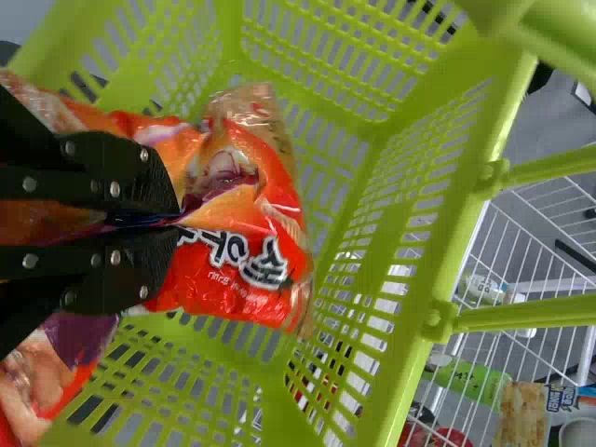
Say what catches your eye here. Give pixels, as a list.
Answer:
- basket (390, 215)

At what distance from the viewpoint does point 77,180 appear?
112mm

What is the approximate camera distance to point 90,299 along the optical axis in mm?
120

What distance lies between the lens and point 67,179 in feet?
0.36

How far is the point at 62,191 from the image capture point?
108mm

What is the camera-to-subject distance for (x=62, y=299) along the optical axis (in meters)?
0.11
